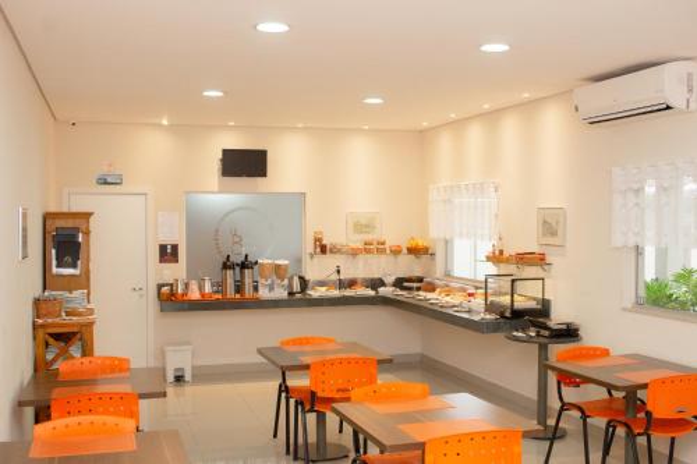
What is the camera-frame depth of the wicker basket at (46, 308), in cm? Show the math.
Edges: (34, 308), (62, 308)
Physical size across the view ~ 20.1 cm
Apparent size = 62 - 34 = 28 px
Focal length ~ 810 px
Depth = focal length * physical size / apparent size = 810 * 20.1 / 28 = 581.5 cm
